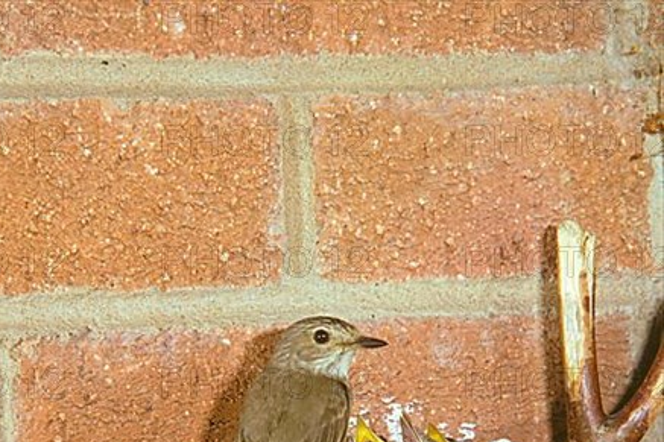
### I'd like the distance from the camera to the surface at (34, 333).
About 82.9 centimeters.

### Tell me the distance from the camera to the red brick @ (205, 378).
Roughly 83.4 centimeters from the viewpoint.

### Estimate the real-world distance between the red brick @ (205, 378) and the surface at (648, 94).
roughly 19.1 centimeters

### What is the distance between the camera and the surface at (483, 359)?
84.1 centimeters, roughly.

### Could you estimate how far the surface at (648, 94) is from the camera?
Estimated at 84.5 centimeters.

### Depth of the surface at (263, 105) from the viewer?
I'd estimate 83.5 centimeters.

